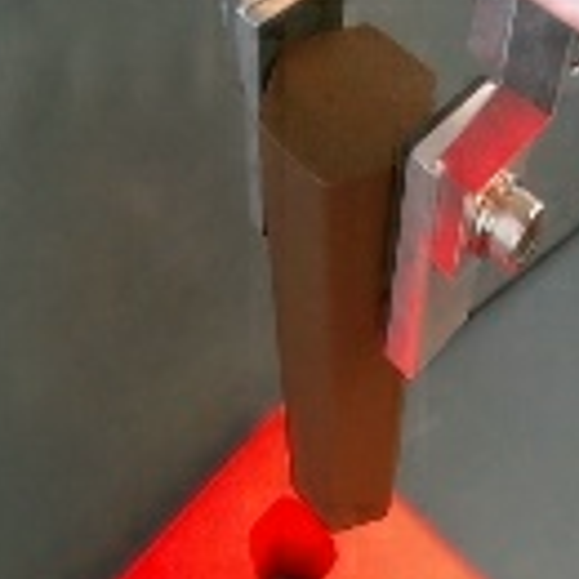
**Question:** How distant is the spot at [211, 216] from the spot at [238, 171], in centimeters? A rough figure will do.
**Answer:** 2 centimeters.

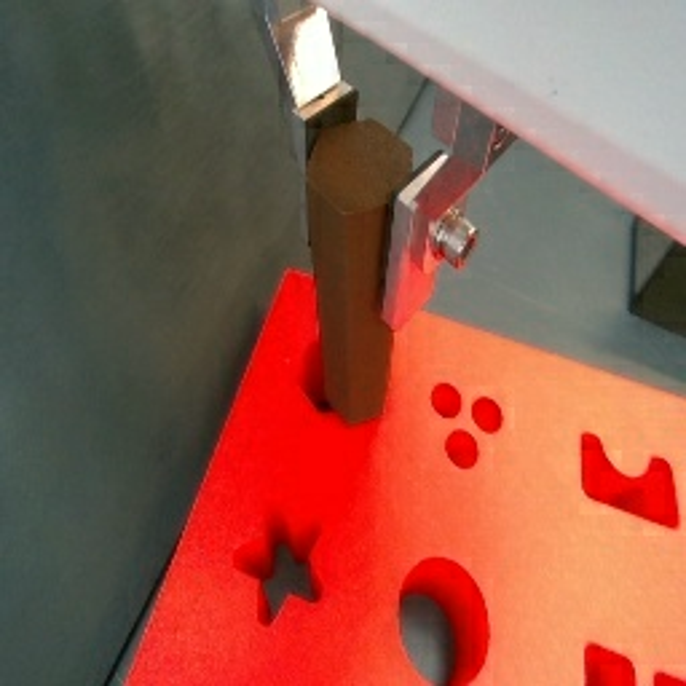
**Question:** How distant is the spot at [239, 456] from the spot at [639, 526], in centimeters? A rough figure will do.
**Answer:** 18 centimeters.

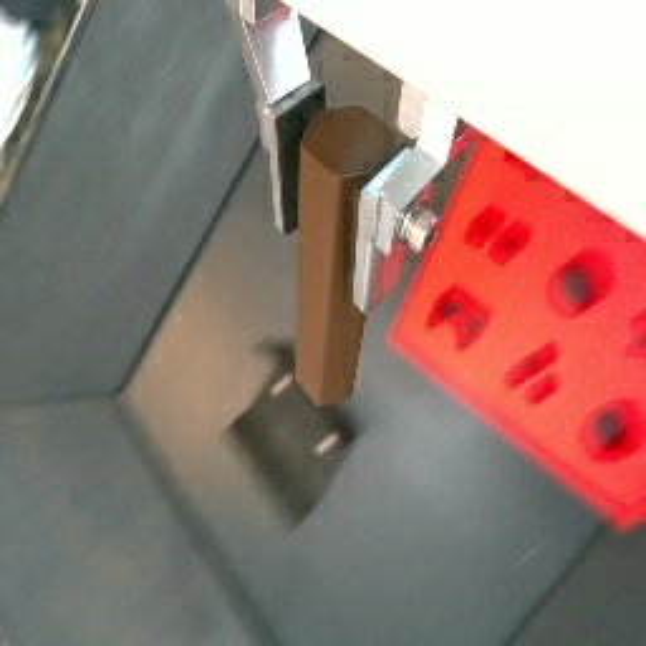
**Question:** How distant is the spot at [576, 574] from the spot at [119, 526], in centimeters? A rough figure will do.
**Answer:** 51 centimeters.

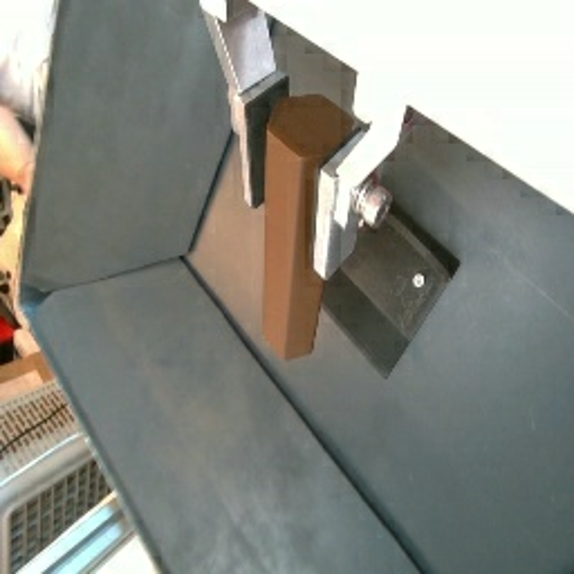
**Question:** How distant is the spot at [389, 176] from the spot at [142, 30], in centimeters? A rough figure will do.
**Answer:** 30 centimeters.

